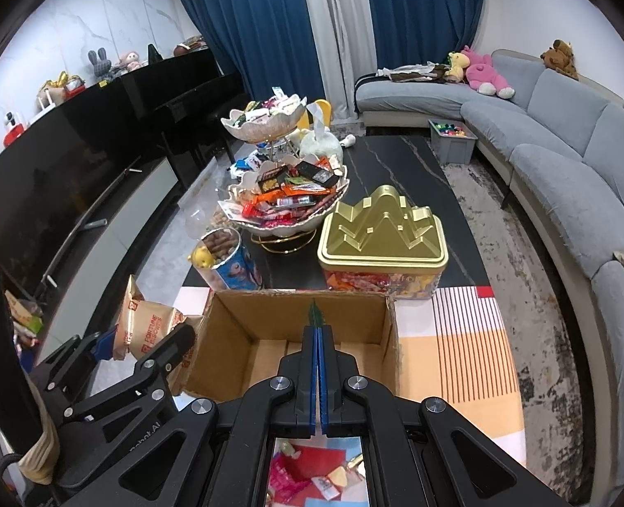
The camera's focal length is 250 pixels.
| farther from camera (point (290,206) vs point (339,68)) | point (339,68) |
| point (434,252) camera range | 350 millimeters |
| viewer distance to point (301,206) | 482 millimeters |
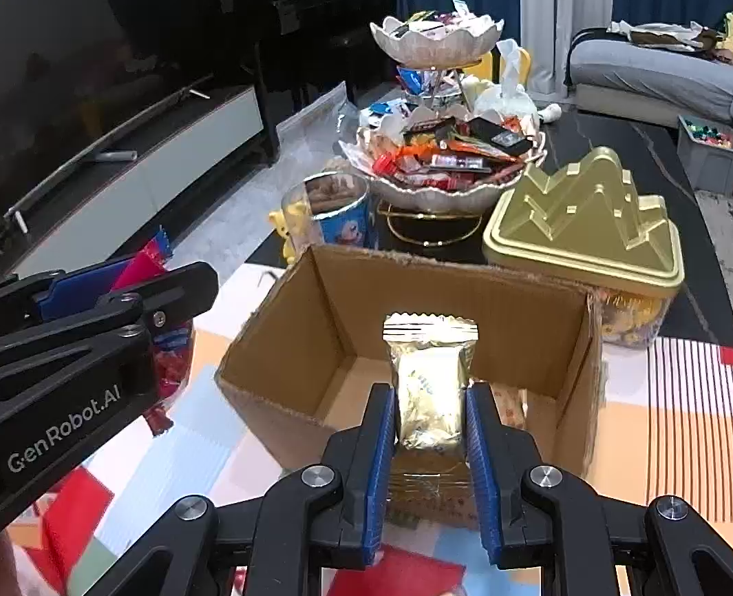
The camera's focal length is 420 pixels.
| farther from camera (point (663,243) vs point (582,527)) | point (663,243) |
| point (590,1) camera range | 1740 millimeters |
| viewer distance to point (728,511) | 237 millimeters |
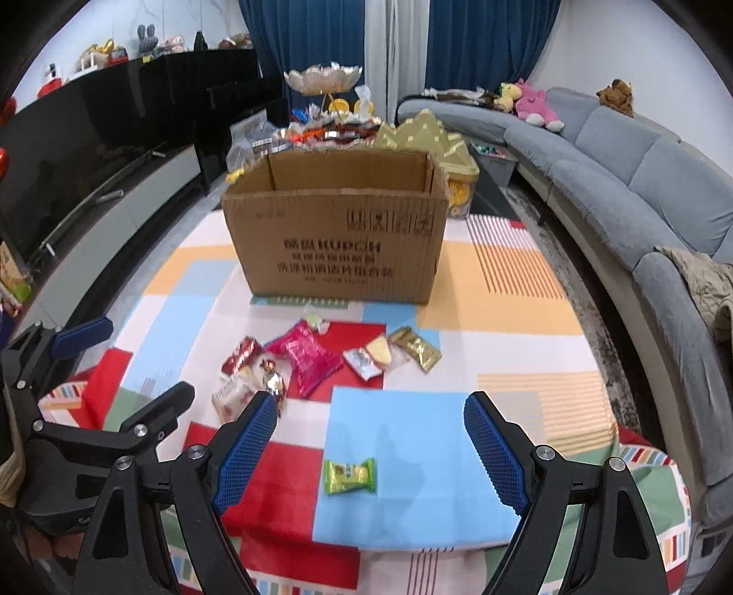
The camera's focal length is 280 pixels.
| farther from camera (point (236,527) vs point (276,319)) | point (276,319) |
| point (375,192) camera range | 234 millimeters |
| viewer distance to point (389,322) | 333 millimeters |
